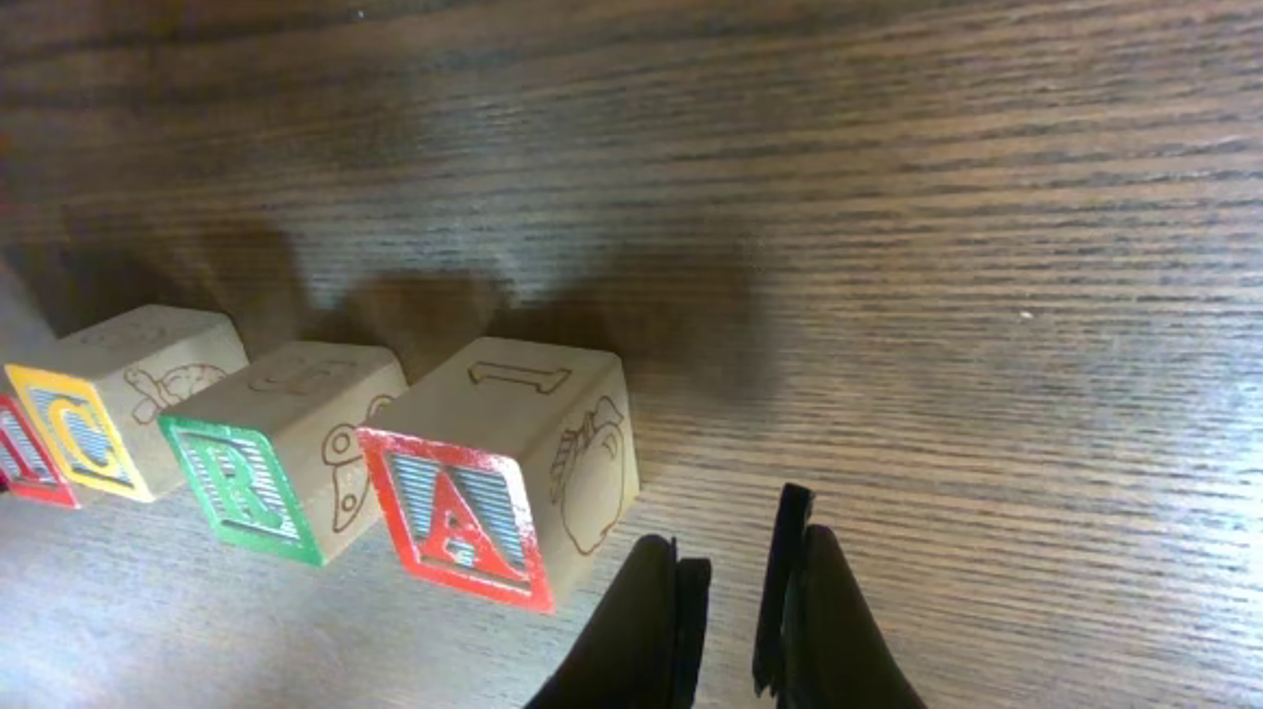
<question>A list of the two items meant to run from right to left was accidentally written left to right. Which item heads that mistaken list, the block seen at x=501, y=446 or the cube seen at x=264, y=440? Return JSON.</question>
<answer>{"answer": "the cube"}</answer>
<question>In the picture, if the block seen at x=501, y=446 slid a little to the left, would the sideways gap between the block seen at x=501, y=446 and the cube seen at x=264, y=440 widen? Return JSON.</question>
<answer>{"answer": "no"}</answer>
